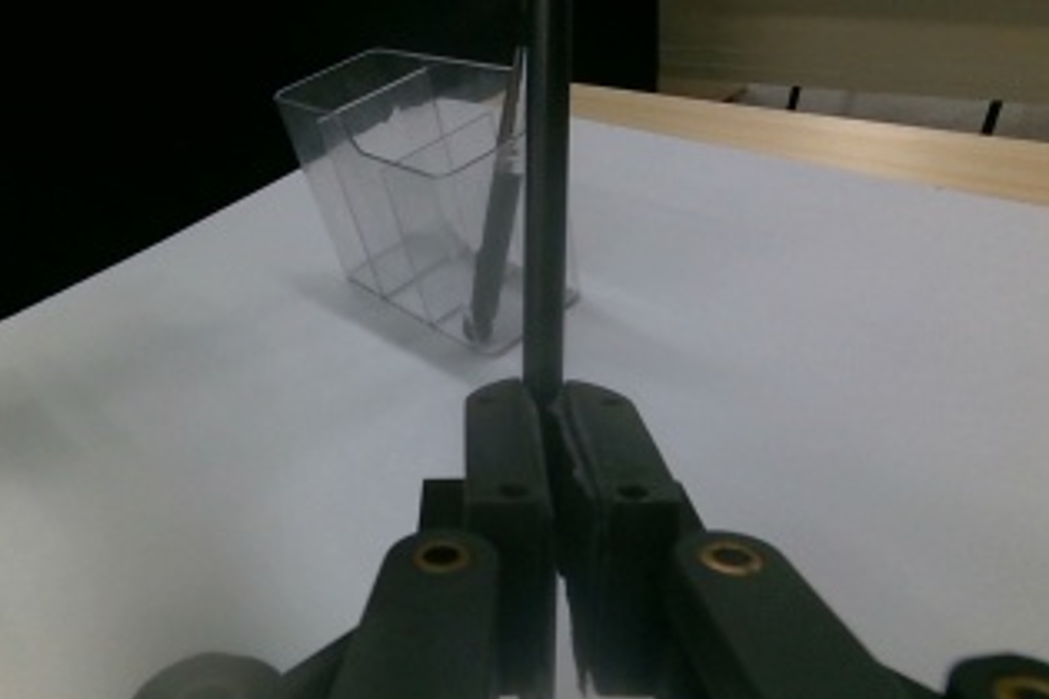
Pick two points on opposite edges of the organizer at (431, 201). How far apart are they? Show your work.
Real span ≈ 11.9 cm
Edge pixels: (399, 51), (399, 311)
Apparent span = 311 - 51 = 260 px
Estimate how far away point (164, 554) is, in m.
0.268
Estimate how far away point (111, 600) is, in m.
0.256
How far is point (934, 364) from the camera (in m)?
0.251
